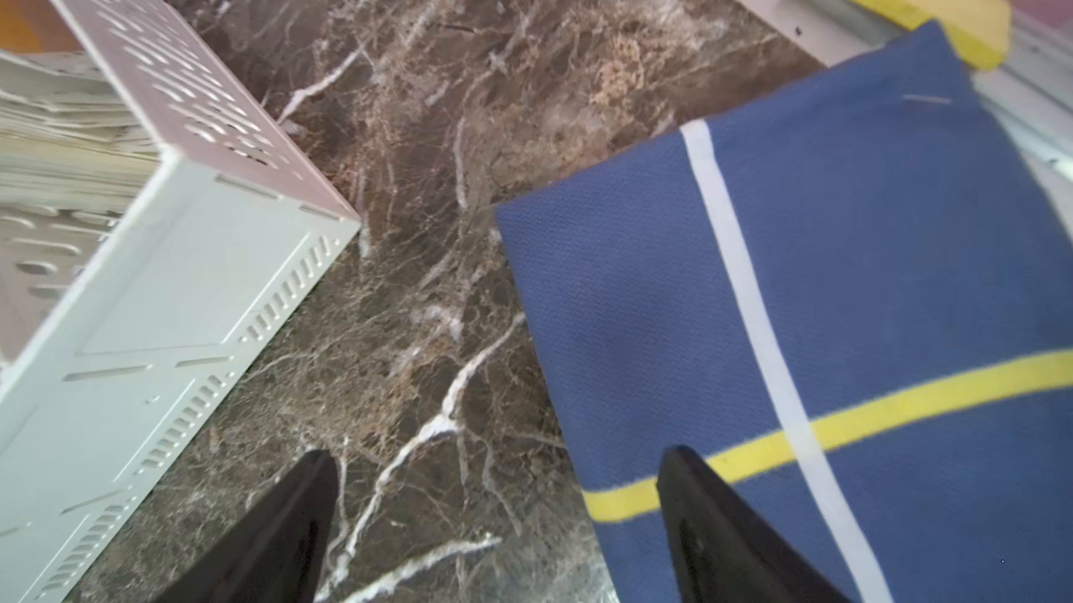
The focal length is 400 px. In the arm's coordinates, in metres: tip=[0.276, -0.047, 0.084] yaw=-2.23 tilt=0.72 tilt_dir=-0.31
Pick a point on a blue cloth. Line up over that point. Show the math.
Blue cloth: pixel (907, 241)
Where the gripper would land: (544, 416)
Offset right in the image ≈ 0.119 m
Offset up in the image ≈ 0.057 m
Image right, in the arm's axes = (cos(yaw), sin(yaw)) = (cos(-2.23), sin(-2.23)) = (-0.612, -0.790)
Image up, in the arm's axes = (-sin(yaw), cos(yaw)) = (0.790, -0.612)
Move = offset right × image right + offset up × image up = 0.119 × (-0.612, -0.790) + 0.057 × (0.790, -0.612) = (-0.028, -0.129) m
Target = tip + move = (0.276, -0.047) + (-0.028, -0.129) = (0.248, -0.176) m
Length of the move = √((-0.028)² + (-0.129)²) = 0.132 m
Lined up before moving (within 0.02 m)? 0.132 ≥ 0.02, so no
